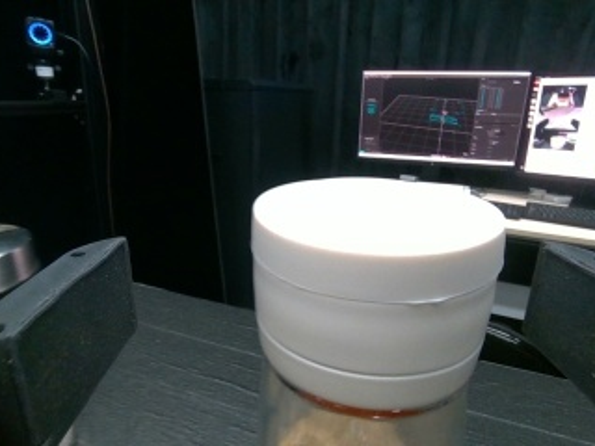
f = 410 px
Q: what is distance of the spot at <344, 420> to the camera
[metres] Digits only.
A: 0.08
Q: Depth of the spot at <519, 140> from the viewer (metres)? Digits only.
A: 1.44
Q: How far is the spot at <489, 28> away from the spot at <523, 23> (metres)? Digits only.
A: 0.11
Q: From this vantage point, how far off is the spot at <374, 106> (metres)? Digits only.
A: 1.62
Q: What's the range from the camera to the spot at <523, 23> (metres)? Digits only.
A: 1.45
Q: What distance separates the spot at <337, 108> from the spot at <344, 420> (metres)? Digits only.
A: 1.93
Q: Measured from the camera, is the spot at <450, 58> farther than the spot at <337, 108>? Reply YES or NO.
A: NO
